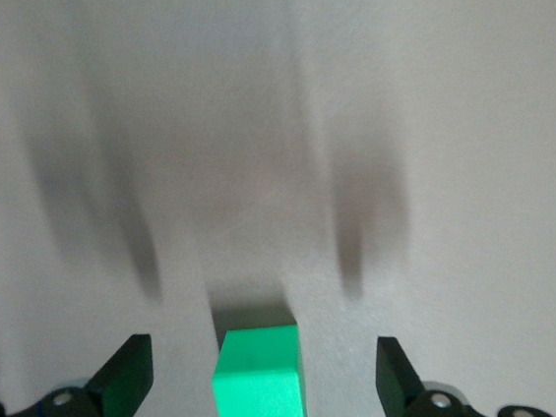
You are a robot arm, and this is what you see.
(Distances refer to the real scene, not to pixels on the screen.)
Query: Report the point-to-point distance between the point at <367, 113> and the point at <448, 45>. Don't use digits.
Result: four centimetres
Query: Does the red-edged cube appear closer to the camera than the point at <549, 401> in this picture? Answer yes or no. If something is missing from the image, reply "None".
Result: None
